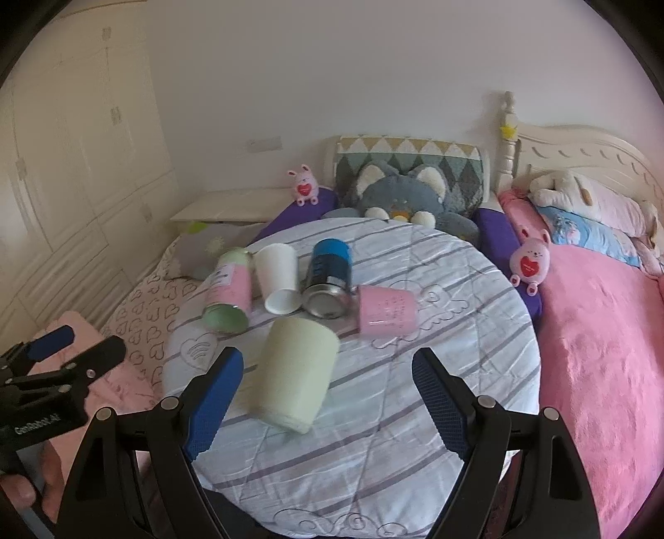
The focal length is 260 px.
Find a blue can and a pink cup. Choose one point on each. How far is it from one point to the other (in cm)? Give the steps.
Blue can: at (326, 296), depth ≈ 31.8 cm
Pink cup: at (388, 311), depth ≈ 27.9 cm
Difference in the image plane ≈ 7.1 cm
Depth difference = 31.8 - 27.9 = 3.9 cm
Distance = sqrt(difference in the image plane^2 + depth difference^2) = sqrt(7.1^2 + 3.9^2) = 8.1 cm
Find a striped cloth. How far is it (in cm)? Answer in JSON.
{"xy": [372, 470], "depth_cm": 18.8}
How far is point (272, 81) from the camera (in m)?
1.038
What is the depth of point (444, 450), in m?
0.189
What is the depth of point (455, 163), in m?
0.886
